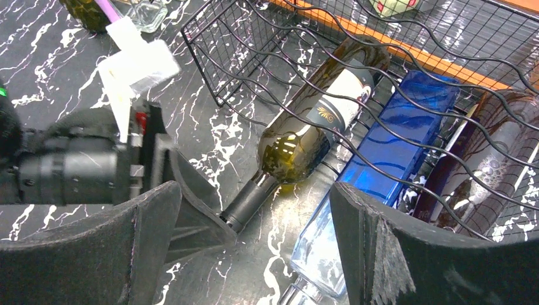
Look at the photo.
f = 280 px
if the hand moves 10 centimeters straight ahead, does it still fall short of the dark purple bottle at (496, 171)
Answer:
No.
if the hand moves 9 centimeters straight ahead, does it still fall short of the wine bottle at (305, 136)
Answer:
Yes.
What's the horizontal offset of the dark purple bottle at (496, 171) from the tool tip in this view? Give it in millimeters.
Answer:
Probably 236 millimeters right.
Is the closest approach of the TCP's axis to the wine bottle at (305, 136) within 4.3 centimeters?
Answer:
No.
